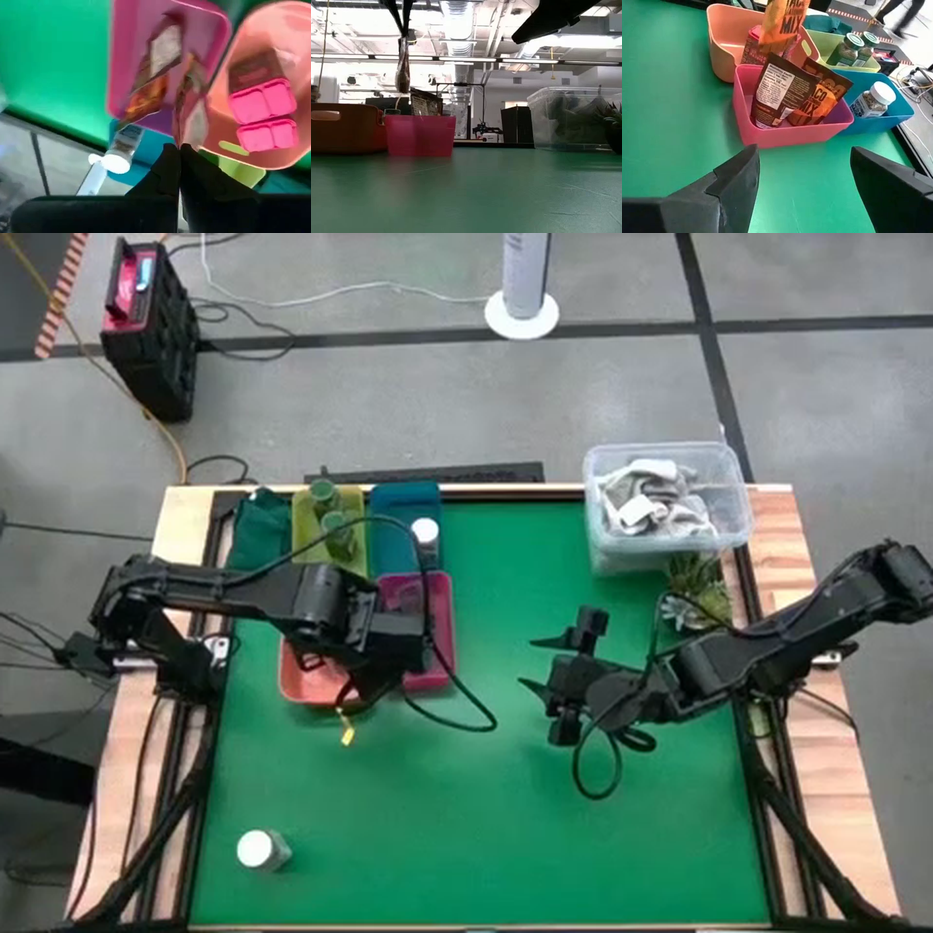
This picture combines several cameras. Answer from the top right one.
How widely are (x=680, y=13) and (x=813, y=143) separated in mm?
405

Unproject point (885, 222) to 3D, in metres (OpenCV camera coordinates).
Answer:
(0.039, 0.039, 0.074)

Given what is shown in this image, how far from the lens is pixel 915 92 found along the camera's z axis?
259.7cm

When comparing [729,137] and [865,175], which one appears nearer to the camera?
[865,175]

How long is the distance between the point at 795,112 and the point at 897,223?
29.8 cm

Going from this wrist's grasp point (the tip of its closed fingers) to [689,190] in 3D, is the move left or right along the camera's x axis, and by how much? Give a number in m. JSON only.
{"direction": "left", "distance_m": 0.042}

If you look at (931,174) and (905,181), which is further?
(931,174)

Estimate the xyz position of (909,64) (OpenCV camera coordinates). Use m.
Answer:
(2.038, -0.807, 3.131)

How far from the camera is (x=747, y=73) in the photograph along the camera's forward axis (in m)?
0.35

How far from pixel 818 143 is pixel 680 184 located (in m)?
0.23

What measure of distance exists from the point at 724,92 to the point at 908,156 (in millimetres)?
403

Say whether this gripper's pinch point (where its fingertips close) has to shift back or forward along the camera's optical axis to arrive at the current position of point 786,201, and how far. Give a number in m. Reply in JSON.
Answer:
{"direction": "forward", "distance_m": 0.184}

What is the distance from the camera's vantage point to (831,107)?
0.34 m

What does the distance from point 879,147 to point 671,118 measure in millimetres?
388

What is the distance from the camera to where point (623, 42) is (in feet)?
1.21

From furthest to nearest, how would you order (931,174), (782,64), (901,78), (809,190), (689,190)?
(901,78)
(931,174)
(809,190)
(782,64)
(689,190)

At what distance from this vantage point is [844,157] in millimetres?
379

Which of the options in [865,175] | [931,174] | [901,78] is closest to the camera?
[865,175]

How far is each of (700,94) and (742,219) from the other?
310mm

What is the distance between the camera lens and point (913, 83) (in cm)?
269.6

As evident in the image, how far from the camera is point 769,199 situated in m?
0.29

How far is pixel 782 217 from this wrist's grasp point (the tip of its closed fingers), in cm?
20.5

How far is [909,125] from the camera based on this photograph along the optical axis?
209.9 centimetres

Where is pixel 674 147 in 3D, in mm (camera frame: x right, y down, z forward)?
(-138, 41, 288)

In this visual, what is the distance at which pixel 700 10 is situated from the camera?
50.7 cm

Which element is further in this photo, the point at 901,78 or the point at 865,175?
the point at 901,78

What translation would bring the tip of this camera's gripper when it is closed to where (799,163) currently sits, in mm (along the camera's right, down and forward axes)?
(20, 57, 231)
